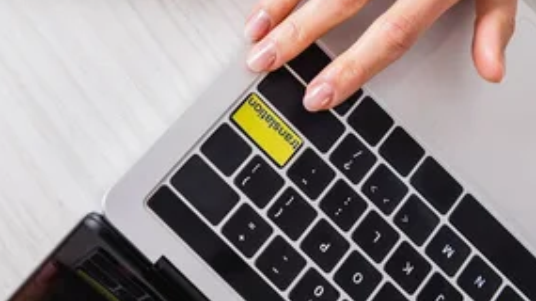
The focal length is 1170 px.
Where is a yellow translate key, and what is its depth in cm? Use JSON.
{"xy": [266, 128], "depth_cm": 48.5}
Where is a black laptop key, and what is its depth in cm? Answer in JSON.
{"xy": [533, 279], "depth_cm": 50.9}
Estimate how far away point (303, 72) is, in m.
0.499
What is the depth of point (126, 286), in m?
0.461
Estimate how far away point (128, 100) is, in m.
0.493
